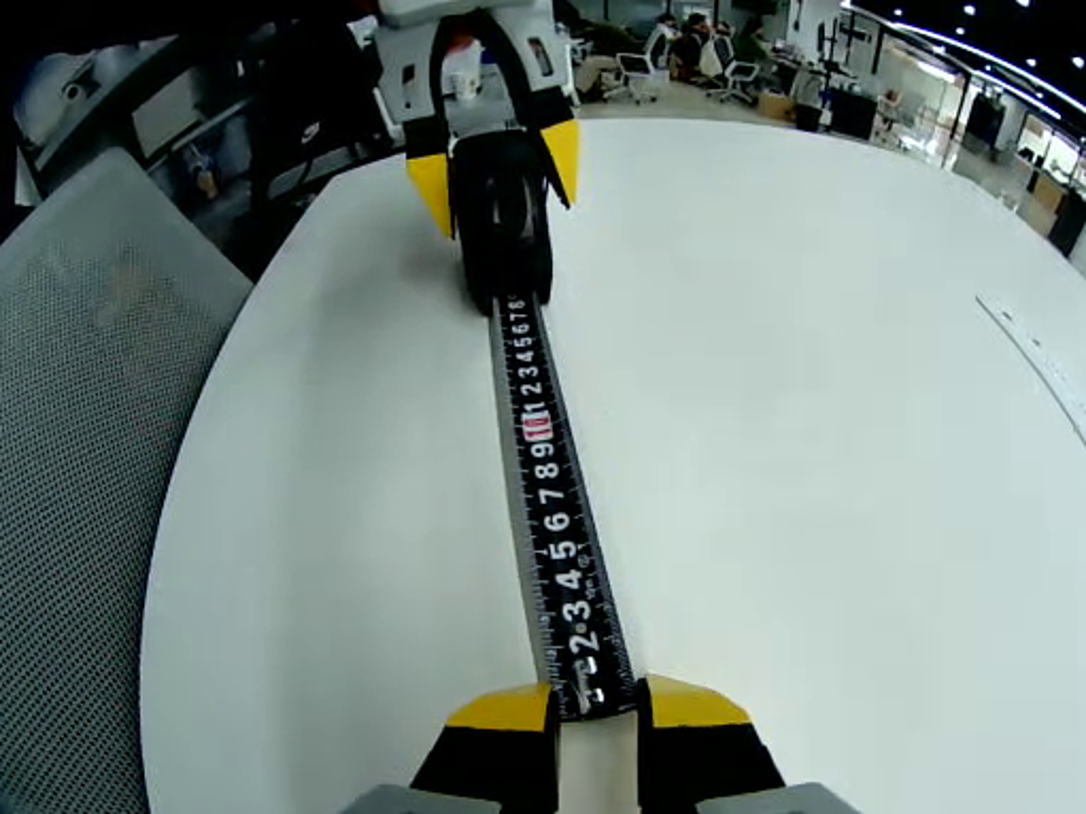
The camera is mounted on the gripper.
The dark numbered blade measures 25mm across.
